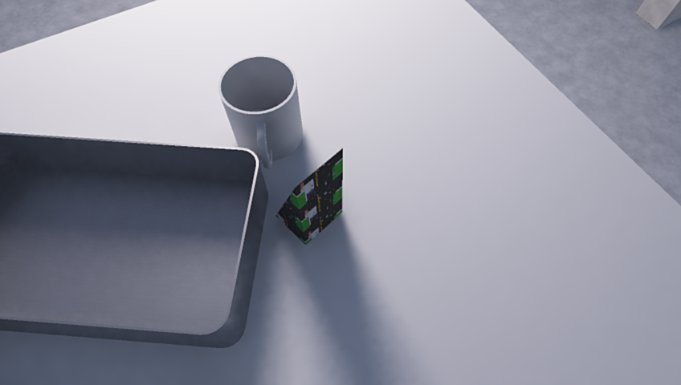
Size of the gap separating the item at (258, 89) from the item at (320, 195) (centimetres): 5
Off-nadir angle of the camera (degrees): 29
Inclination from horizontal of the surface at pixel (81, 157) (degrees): 90
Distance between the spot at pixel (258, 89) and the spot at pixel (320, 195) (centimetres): 21
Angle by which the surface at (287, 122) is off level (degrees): 90
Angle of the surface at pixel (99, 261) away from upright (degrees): 90
